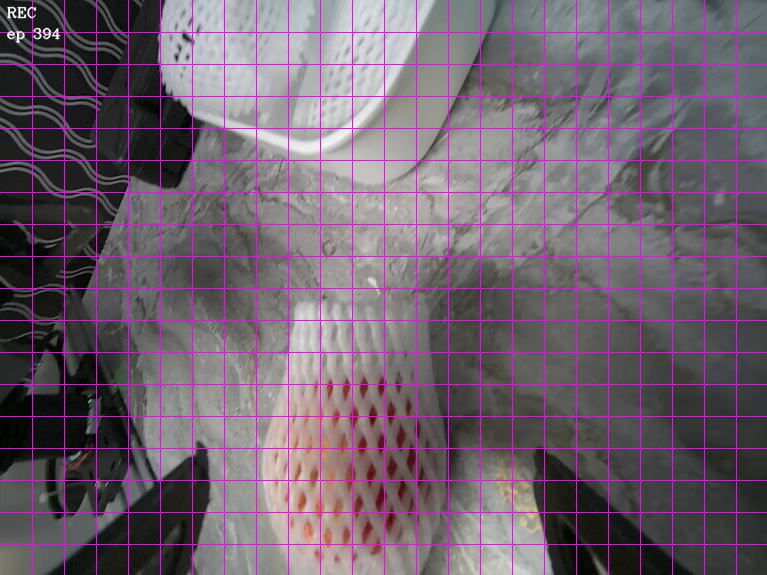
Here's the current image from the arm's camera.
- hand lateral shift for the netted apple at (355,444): Left: 0.008 meters.
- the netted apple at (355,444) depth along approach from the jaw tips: 0.024 meters.
